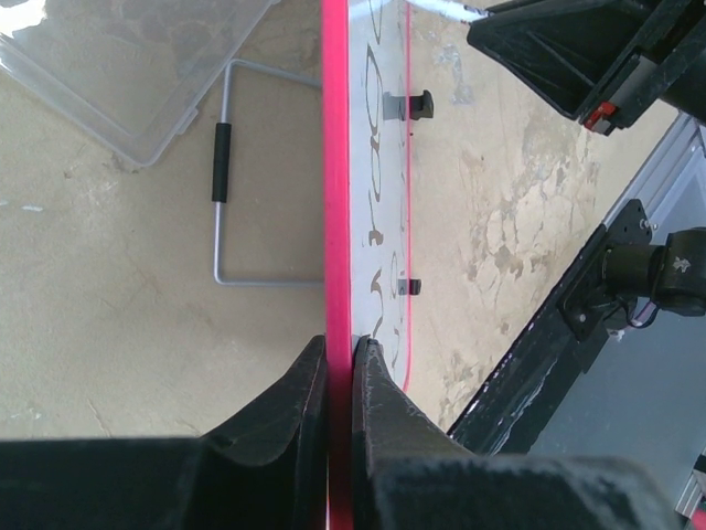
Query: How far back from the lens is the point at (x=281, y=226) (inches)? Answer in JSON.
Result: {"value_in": 14.0}
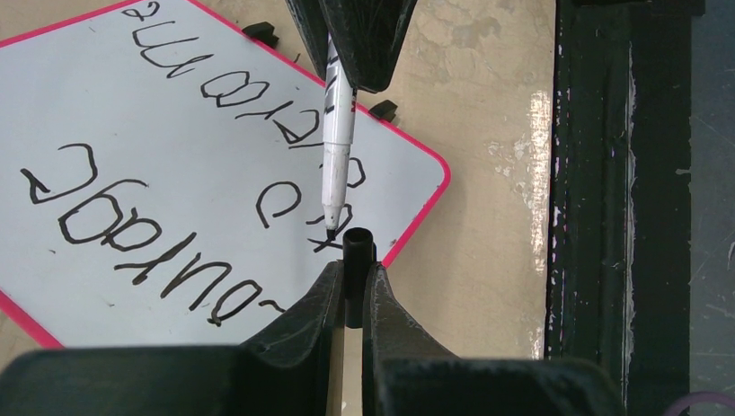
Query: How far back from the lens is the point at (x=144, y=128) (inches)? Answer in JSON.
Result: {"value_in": 11.5}
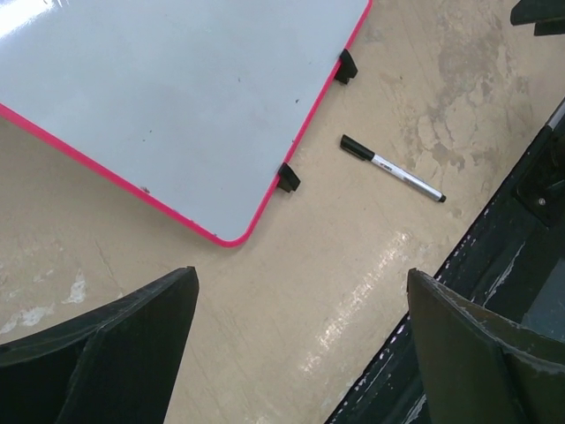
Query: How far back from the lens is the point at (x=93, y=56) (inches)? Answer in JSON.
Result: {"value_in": 10.3}
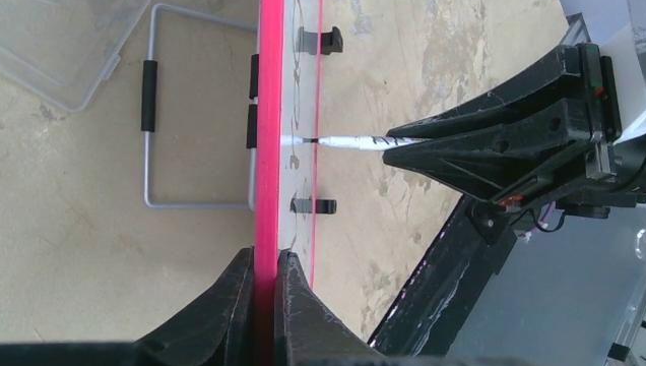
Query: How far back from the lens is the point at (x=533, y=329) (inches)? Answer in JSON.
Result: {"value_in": 26.1}
